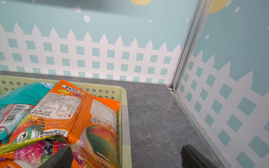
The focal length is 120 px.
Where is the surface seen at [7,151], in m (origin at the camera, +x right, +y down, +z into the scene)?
(-0.137, 0.068, 0.115)

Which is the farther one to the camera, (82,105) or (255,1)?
(255,1)

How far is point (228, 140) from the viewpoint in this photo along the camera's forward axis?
1.048 ft

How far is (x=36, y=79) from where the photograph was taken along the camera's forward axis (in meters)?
0.248

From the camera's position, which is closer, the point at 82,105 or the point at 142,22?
the point at 82,105

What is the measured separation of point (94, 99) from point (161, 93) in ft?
0.944

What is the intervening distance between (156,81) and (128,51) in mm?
186

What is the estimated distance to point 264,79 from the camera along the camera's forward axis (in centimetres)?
25.8

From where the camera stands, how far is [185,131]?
31.0cm

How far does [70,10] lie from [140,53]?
0.946ft

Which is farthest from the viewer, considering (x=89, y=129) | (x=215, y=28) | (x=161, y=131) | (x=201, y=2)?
(x=201, y=2)

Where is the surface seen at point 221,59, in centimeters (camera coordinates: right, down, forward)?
(25.1, -6.6, 36.2)

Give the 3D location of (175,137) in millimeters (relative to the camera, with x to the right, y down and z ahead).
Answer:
(100, 121, 289)

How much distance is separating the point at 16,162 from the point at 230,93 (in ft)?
1.513

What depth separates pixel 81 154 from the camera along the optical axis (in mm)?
120

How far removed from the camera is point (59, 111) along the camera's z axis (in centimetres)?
14.6

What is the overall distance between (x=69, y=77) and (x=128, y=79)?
0.243 metres

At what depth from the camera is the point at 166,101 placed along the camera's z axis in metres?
0.416

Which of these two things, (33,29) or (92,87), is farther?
(33,29)

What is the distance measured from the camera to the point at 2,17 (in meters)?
0.378

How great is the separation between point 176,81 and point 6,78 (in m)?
0.563

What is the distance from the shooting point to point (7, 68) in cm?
44.6

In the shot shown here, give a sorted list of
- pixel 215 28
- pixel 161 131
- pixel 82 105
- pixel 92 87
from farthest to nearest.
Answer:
pixel 215 28
pixel 161 131
pixel 92 87
pixel 82 105
